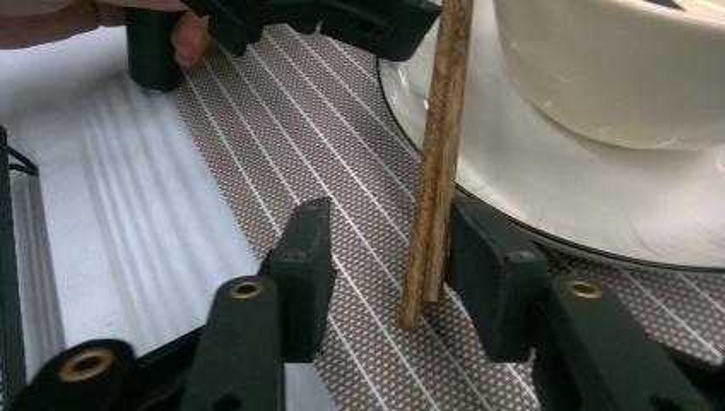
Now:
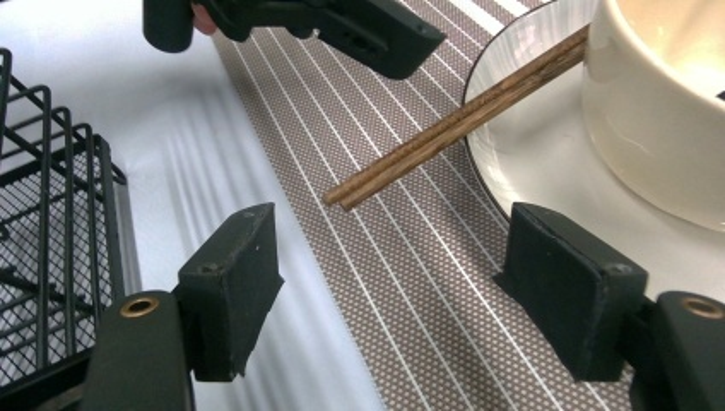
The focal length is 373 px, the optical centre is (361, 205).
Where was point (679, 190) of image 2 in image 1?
[589, 106]
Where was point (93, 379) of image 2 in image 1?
on the gripper
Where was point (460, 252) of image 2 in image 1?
[389, 203]
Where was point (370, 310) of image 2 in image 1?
hidden
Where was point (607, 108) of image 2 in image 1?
[513, 29]
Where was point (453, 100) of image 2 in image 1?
hidden
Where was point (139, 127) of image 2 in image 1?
[52, 115]
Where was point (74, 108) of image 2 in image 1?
out of view
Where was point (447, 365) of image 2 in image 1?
[377, 318]
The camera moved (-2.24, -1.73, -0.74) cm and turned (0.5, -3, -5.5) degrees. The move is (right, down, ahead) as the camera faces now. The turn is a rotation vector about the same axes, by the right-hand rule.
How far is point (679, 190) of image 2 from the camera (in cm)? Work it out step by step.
Same point in image 1: (589, 106)
Lens distortion: small
Corrected for the turn = (589, 106) rotated by (-0.5, 3, 5.5) degrees = (625, 130)
Parallax in y = 130 − 190 = -60 px
Pixels from centre = 130 − 205 = -75 px
Depth = (focal length × move down − pixels from centre × move ahead) ÷ parallax = (373 × (-1.73) − (-75) × (-0.74)) ÷ (-60) = (-645.29 − 55.5) ÷ (-60) = -700.79 ÷ (-60) = 11.7 cm
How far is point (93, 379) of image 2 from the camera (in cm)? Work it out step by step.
Same point in image 1: it moves with the camera, so can't triangulate
Depth by eye ≈ 5.1 cm
